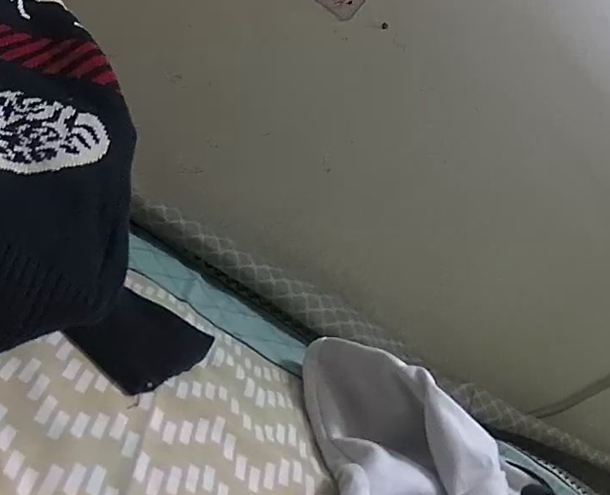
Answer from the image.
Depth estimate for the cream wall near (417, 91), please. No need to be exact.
45 centimetres
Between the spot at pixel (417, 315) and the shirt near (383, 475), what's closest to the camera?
the shirt near (383, 475)
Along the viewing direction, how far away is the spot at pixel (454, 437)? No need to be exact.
30 centimetres
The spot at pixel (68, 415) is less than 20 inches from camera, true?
yes
